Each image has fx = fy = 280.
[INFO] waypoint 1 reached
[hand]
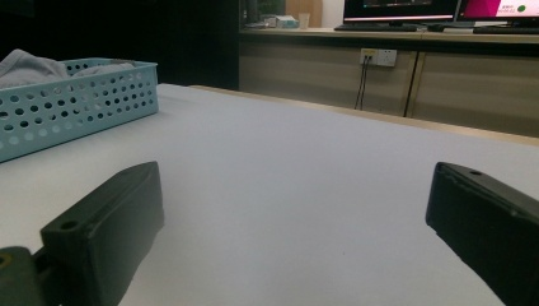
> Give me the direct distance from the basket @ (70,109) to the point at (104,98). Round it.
5 cm
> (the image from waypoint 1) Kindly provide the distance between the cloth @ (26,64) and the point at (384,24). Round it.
169 cm
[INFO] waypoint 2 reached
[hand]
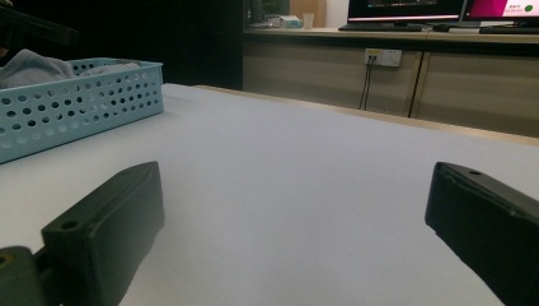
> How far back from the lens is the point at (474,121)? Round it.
125 cm
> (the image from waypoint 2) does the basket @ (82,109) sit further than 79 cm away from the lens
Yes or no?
No
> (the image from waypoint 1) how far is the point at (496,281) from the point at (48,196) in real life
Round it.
33 cm
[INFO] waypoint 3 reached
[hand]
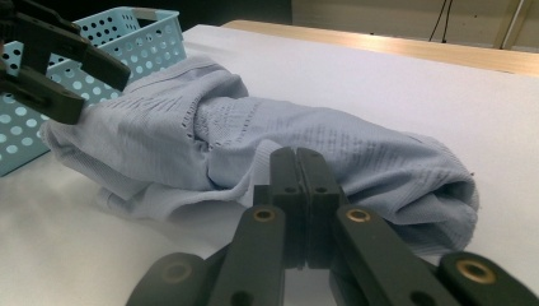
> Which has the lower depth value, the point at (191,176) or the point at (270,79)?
The point at (191,176)
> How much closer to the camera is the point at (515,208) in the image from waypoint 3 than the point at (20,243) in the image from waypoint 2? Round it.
3 cm
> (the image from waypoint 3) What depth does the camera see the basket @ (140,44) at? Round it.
35 cm
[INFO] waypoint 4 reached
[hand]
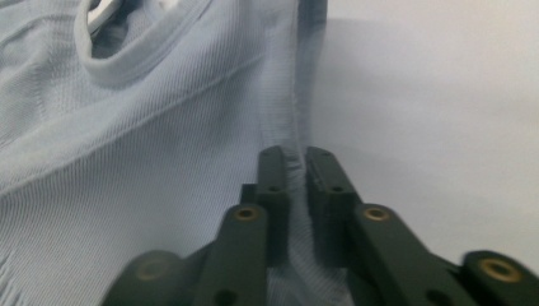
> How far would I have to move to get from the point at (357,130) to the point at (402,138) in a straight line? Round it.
2 cm
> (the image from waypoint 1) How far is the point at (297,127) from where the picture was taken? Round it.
43 cm
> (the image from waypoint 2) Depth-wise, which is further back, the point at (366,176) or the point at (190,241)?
The point at (366,176)
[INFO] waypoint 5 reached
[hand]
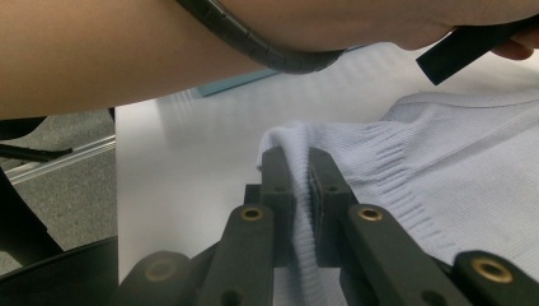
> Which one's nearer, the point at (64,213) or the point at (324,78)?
The point at (324,78)
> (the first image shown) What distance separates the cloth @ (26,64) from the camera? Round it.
41 cm
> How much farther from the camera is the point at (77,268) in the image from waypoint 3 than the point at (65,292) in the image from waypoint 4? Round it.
9 cm
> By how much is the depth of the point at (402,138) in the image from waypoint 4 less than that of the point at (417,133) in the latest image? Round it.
4 cm
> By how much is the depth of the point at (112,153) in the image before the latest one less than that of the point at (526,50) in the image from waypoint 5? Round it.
4 cm
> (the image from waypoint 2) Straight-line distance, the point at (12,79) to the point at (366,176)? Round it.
49 cm
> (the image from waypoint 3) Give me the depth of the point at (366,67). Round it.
35 cm
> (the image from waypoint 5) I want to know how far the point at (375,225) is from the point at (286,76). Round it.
22 cm
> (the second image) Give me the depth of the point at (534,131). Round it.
115 cm
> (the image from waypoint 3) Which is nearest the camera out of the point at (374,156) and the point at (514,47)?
The point at (374,156)
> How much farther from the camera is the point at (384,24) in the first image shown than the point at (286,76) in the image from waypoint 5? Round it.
134 cm
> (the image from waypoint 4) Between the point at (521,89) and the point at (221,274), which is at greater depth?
The point at (521,89)
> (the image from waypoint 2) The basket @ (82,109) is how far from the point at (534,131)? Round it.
157 cm
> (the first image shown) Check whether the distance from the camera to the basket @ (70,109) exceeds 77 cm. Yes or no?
No
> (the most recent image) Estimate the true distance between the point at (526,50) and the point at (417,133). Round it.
9 cm
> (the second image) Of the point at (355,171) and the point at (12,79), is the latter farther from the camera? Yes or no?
Yes
